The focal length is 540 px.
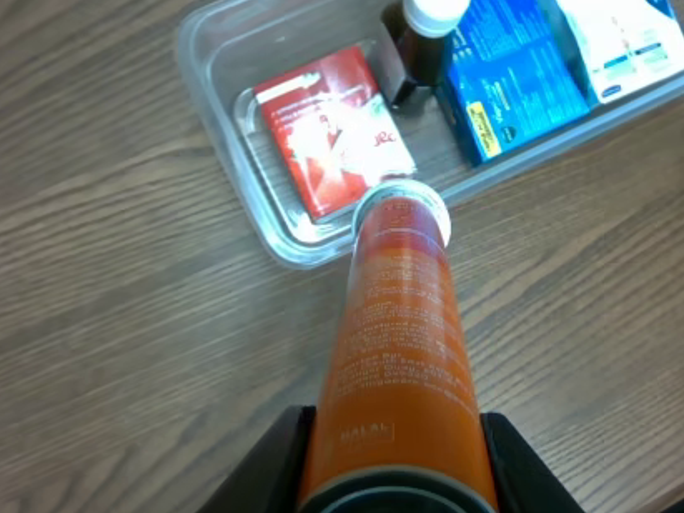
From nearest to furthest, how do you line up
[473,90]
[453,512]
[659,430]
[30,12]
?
[453,512] < [473,90] < [30,12] < [659,430]

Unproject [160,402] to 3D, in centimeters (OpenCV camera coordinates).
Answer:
(-11.1, 9.0, 34.9)

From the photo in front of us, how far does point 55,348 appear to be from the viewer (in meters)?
0.345

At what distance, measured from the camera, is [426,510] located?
0.065 metres

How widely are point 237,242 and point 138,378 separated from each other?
0.338ft

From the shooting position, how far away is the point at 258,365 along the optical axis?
353mm

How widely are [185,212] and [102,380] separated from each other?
114 mm

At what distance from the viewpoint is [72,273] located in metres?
0.346

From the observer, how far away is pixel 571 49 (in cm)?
33.4

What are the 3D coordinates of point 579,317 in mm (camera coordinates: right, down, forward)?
(168, 43, 368)

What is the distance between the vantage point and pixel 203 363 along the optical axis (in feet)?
1.150

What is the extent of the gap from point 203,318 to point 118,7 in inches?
8.02

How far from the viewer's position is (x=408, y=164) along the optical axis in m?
0.324

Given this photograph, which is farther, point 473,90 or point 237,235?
point 237,235

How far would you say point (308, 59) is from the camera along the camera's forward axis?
0.358 metres

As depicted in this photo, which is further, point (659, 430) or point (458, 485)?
point (659, 430)

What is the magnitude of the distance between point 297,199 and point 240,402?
13.4cm

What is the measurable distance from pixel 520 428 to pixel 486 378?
0.043 meters

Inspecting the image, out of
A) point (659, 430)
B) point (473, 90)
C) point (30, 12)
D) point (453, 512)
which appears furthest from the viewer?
point (659, 430)

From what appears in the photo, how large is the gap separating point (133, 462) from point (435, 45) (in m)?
0.302

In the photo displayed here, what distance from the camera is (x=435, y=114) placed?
362mm

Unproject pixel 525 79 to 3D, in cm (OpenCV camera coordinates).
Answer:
(11.5, -11.1, 32.7)

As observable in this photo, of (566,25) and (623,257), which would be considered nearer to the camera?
(566,25)
